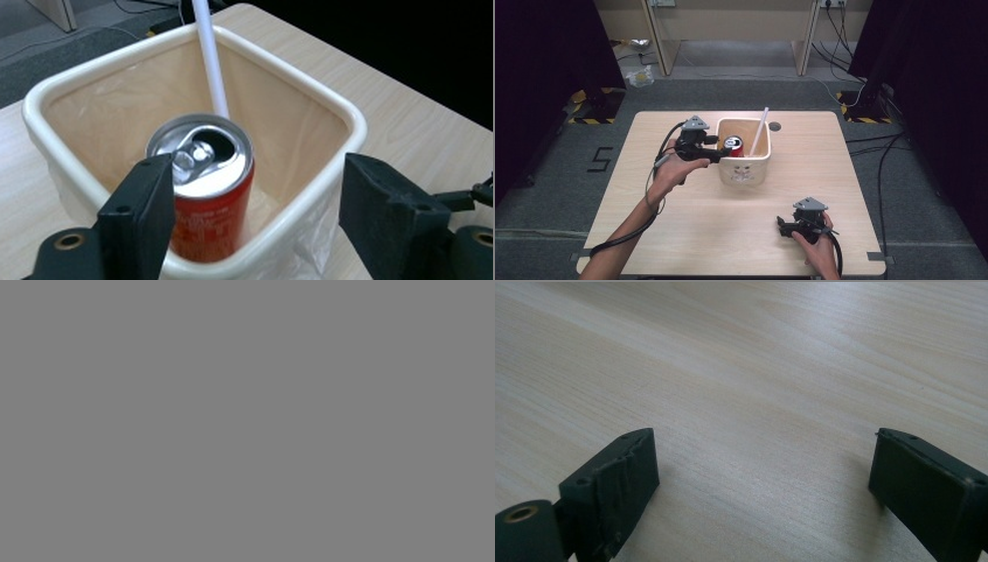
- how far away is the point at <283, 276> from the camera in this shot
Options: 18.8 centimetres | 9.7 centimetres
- 18.8 centimetres
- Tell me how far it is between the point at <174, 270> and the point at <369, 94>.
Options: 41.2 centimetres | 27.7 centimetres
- 41.2 centimetres
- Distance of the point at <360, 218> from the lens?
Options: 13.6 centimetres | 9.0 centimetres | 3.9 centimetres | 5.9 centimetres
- 9.0 centimetres
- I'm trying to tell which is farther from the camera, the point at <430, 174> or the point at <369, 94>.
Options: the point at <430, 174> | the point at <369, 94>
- the point at <369, 94>
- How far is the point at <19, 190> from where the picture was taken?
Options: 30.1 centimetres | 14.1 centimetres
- 30.1 centimetres
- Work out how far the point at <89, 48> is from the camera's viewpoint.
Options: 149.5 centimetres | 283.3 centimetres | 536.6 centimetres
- 149.5 centimetres
